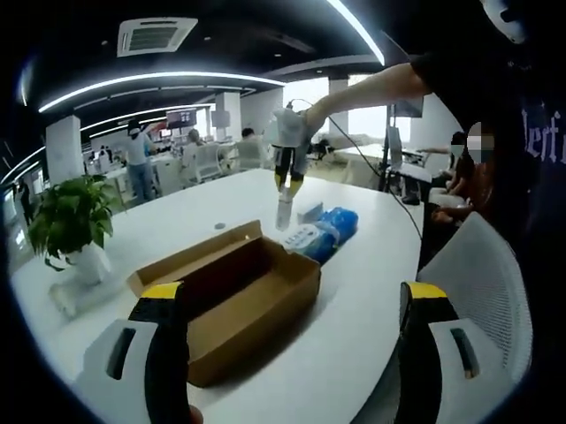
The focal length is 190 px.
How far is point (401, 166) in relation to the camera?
100.2 cm

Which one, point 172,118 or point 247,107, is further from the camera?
point 247,107

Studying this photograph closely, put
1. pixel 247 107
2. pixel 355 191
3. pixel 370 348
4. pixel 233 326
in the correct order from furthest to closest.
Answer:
pixel 247 107
pixel 355 191
pixel 233 326
pixel 370 348

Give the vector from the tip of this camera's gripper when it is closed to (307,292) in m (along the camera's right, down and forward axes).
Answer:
(0.031, 0.102, 0.174)

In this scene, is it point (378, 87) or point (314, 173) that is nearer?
point (378, 87)

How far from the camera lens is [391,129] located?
962 mm

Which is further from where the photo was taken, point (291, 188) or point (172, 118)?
point (172, 118)

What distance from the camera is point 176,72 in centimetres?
277.5

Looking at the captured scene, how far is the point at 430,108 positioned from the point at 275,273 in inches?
203.26

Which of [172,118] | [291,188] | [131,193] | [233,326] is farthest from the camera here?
[172,118]

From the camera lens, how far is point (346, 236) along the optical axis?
1.720 ft

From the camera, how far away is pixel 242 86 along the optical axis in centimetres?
549.8

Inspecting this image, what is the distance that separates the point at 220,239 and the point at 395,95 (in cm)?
54.5

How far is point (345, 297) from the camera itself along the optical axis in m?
0.338

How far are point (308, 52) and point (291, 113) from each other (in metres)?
5.210

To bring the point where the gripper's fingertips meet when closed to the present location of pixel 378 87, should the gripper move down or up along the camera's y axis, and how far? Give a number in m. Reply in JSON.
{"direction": "up", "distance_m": 0.275}

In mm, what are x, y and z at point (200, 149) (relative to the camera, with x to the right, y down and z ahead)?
(-1446, -878, 2648)

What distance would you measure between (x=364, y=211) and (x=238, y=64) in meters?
5.360

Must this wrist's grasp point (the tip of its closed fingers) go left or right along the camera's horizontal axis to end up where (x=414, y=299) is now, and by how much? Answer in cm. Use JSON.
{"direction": "right", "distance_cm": 6.9}

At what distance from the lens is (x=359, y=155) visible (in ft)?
7.323

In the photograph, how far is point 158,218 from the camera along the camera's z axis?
0.657 metres

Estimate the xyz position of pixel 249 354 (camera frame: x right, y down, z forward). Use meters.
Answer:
(-0.064, 0.231, 0.214)

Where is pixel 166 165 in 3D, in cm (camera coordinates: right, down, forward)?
(-205.8, -64.8, 255.9)

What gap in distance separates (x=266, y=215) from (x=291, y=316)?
452 millimetres

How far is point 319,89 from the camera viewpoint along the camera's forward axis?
4810mm

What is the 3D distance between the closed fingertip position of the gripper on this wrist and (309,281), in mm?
185

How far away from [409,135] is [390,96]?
472.5 centimetres
